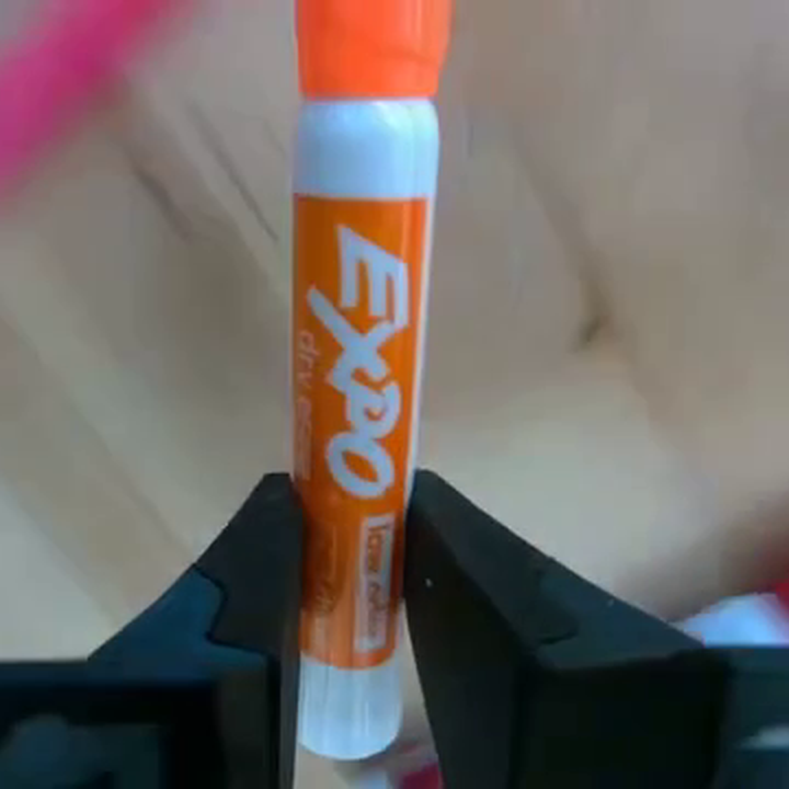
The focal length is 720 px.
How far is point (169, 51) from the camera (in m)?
0.114
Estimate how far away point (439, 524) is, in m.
0.086
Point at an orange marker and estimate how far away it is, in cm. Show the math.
Position in the image: (362, 375)
Edges: (292, 379), (419, 380)
Size in the image = √((419 − 292)² + (380 − 379)²) = 127 px
Physical size ≈ 1.5 cm
Depth = focal length × physical size ÷ size in the image = 720 × 1.5 ÷ 127 = 8.5 cm
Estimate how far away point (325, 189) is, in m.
0.077
